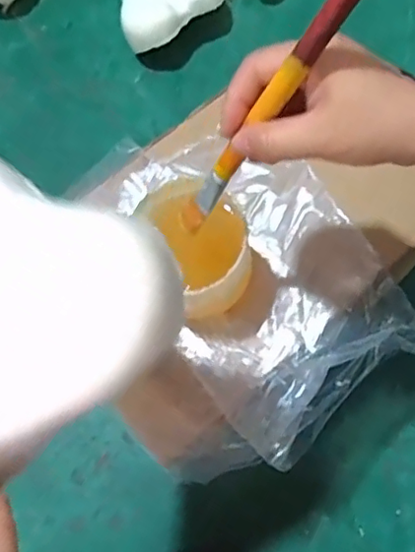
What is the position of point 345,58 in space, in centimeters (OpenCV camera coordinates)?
(7.5, -11.8, 30.3)

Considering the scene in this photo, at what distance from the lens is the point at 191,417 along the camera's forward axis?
494 mm

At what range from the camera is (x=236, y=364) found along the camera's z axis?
50.0 cm

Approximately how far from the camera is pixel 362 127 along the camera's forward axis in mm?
306

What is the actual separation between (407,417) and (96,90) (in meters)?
0.633

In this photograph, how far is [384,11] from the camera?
0.883 meters

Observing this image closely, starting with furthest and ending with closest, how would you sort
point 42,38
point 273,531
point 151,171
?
point 42,38 → point 273,531 → point 151,171

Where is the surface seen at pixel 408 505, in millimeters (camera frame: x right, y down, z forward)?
(240, 273, 681)

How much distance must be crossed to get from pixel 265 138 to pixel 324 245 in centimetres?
20.7

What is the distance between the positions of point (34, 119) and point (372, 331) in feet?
1.976

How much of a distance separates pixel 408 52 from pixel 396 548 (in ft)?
2.328

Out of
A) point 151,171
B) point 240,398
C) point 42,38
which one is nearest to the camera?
point 240,398

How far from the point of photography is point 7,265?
298mm

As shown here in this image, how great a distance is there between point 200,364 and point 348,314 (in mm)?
137

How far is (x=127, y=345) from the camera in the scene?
0.927ft

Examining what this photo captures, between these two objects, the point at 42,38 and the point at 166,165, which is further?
the point at 42,38

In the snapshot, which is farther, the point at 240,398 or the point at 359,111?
the point at 240,398

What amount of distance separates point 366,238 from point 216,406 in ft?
0.655

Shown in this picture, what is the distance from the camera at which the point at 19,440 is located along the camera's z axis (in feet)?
0.949

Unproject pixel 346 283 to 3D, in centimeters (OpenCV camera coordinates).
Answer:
(12.5, 0.7, 51.1)

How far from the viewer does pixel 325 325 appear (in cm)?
50.7

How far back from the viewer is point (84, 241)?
0.289 metres

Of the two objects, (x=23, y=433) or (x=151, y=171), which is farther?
(x=151, y=171)
